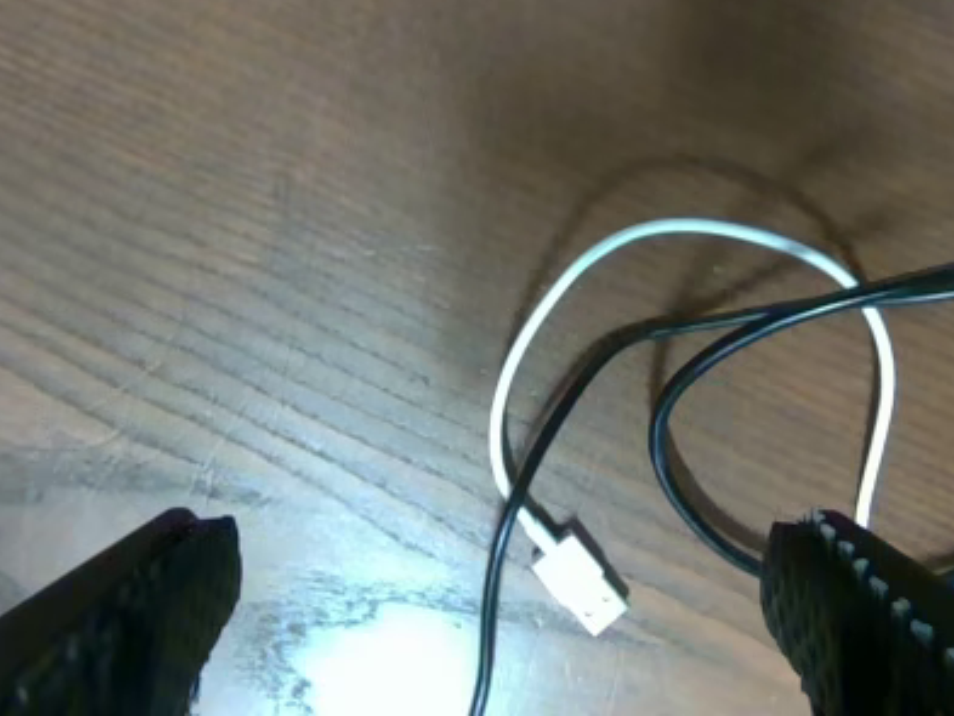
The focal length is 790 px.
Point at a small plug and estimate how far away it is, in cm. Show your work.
Position in the image: (566, 569)
Edge pixels: (551, 548), (613, 620)
Apparent size = sqrt((613 - 551)^2 + (620 - 548)^2) = 95 px
Real size: about 2.5 cm
Distance from the camera = focal length * real size / apparent size = 790 * 2.5 / 95 = 20.8 cm
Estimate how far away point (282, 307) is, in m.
0.201
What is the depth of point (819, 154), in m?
0.204
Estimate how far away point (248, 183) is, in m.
0.200
